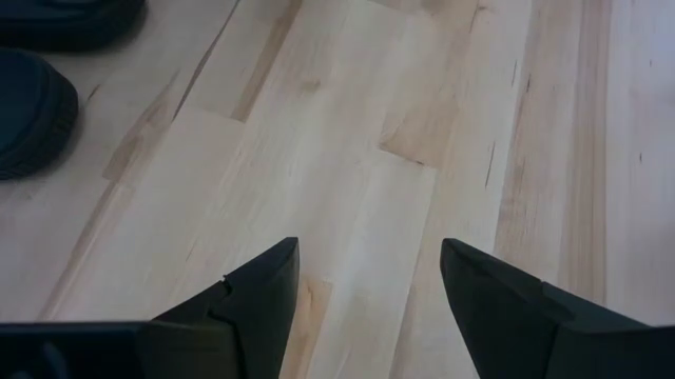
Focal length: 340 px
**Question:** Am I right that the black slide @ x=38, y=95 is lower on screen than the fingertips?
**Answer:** No.

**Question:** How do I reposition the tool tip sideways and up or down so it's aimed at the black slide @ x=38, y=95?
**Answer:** Move the gripper 182mm left and 42mm up.

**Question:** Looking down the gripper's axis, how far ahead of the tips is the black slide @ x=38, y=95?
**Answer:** 102mm.

